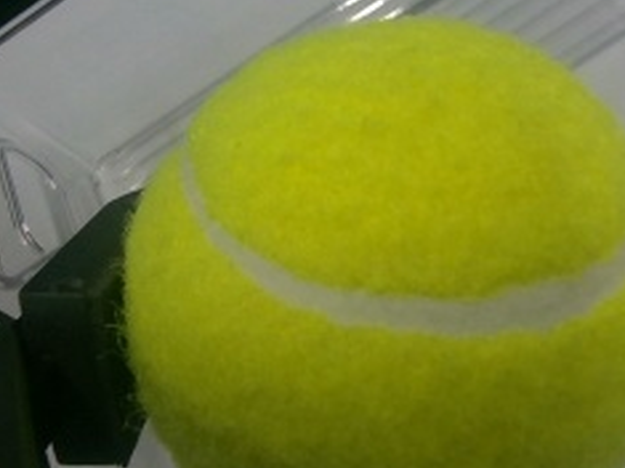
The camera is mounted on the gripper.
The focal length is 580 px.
**Question:** distance from pixel (41,339) to the tennis ball at (410,280)?
(A) 20.0 centimetres
(B) 9.8 centimetres
(C) 40.9 centimetres
(D) 4.8 centimetres
**Answer:** D

**Question:** Is the distance from the camera to the tennis ball at (410,280) smaller than the distance from the camera to pixel (121,120)?
(A) Yes
(B) No
**Answer:** A

**Question:** Quick one: depth of pixel (41,339)?
(A) 7.3 centimetres
(B) 15.6 centimetres
(C) 3.4 centimetres
**Answer:** A

**Question:** Is pixel (65,11) nearer to the camera than pixel (341,450), or the other way round?
(A) pixel (341,450)
(B) pixel (65,11)
**Answer:** A

**Question:** how far away is pixel (623,203) from the camera in this shot
(A) 6.1 centimetres
(B) 4.2 centimetres
**Answer:** A

**Question:** Check: pixel (200,198) nearer than 3.3 centimetres to camera?
(A) Yes
(B) No
**Answer:** B

